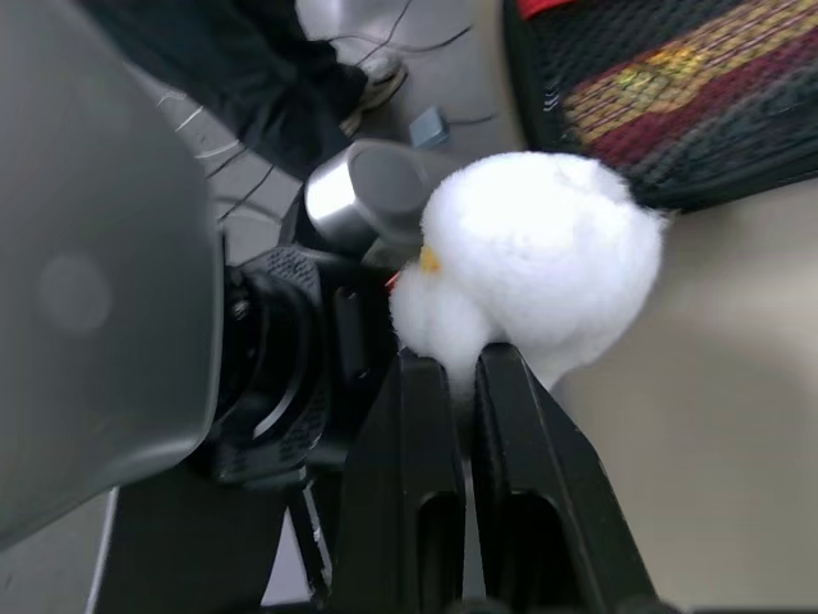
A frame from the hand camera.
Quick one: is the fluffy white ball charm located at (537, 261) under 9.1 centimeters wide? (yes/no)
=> Yes.
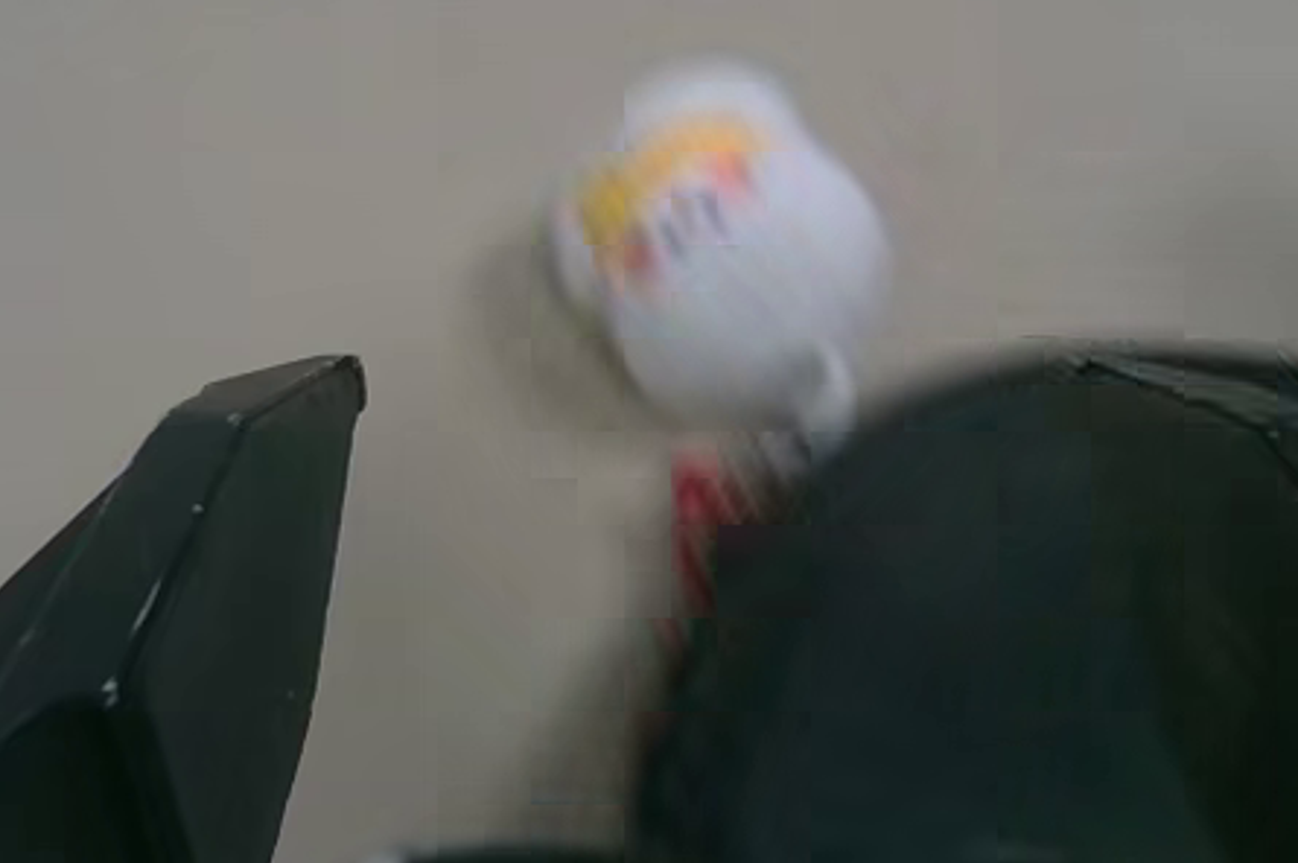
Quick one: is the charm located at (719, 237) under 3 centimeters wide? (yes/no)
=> No.
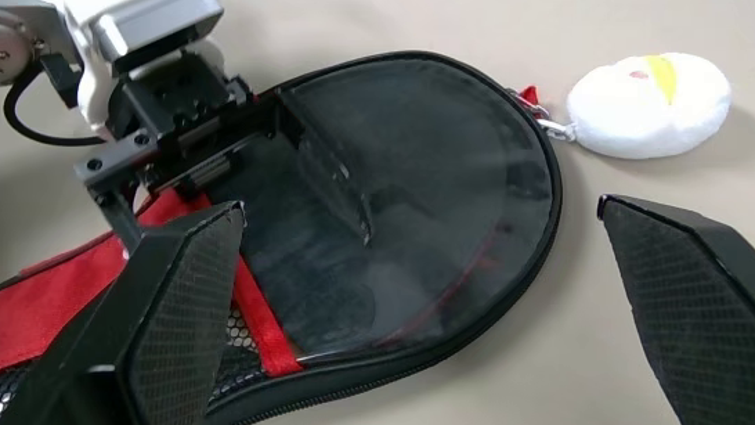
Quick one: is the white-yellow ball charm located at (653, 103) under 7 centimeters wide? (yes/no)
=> Yes.
